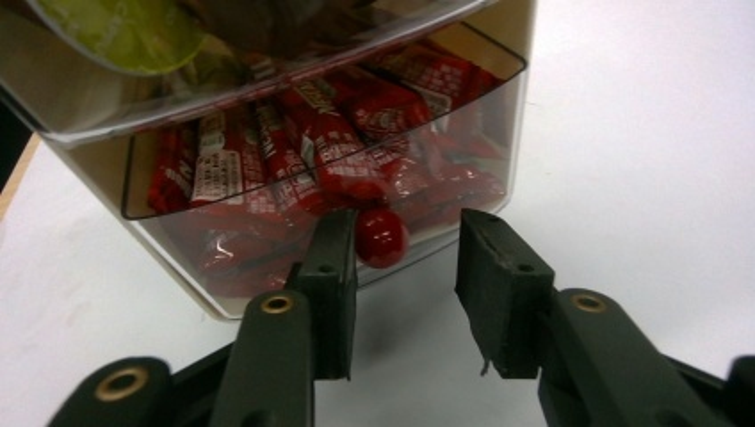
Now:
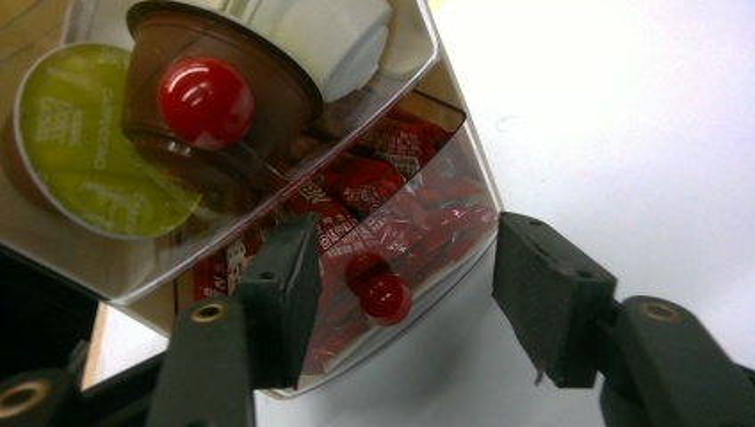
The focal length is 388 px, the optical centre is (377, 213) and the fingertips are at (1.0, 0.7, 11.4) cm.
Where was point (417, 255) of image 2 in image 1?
[416, 204]
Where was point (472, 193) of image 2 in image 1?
[491, 157]
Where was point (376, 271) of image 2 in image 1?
[375, 205]
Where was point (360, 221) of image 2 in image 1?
[368, 147]
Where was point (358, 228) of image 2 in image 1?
[366, 153]
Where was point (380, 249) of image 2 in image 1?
[383, 184]
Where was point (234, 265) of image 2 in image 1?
[207, 155]
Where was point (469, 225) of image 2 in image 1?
[475, 190]
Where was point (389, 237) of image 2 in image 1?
[394, 175]
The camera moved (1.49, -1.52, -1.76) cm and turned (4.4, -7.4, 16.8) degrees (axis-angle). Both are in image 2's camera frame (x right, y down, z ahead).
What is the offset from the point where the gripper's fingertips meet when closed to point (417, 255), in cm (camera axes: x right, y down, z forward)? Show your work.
Match in image 1: (416, 204)
Lens distortion: small
Corrected for the turn = (416, 204) rotated by (-4.4, 7.4, -16.8) degrees = (467, 215)
Disparity in x = 467 - 417 = 50 px
Pixels from centre = 467 - 377 = 90 px
Depth = (focal length × move right - pixels from centre × move ahead) / disparity = (388 × 1.49 - 90 × (-1.76)) / 50 = (578.12 - (-158.4)) / 50 = 736.52 / 50 = 14.7 cm
Right of the camera = (x - centre x) × depth / focal length = (417 - 377) × 14.7 / 388 = 1.5 cm
Down from the camera = (y - centre y) × depth / focal length = (255 - 213) × 14.7 / 388 = 1.6 cm
Offset = (right, down, depth) - fingertips = (1.5, 1.6, 14.7) - (1.0, 0.7, 11.4) = (0.5, 0.9, 3.3) cm
Would closing now pinch that exact spot? no
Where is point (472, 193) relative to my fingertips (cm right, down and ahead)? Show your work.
Match in image 1: (491, 157)
Lens distortion: small
Corrected for the turn = (491, 157) rotated by (-4.4, 7.4, -16.8) degrees = (528, 146)
Disparity in x = 528 - 472 = 56 px
Pixels from centre = 528 - 377 = 151 px
Depth = (focal length × move right - pixels from centre × move ahead) / disparity = (388 × 1.49 - 151 × (-1.76)) / 56 = (578.12 - (-265.76)) / 56 = 843.88 / 56 = 15.1 cm
Right of the camera = (x - centre x) × depth / focal length = (472 - 377) × 15.1 / 388 = 3.7 cm
Down from the camera = (y - centre y) × depth / focal length = (193 - 213) × 15.1 / 388 = -0.8 cm
Offset = (right, down, depth) - fingertips = (3.7, -0.8, 15.1) - (1.0, 0.7, 11.4) = (2.7, -1.5, 3.7) cm
Would closing now pinch that exact spot? no
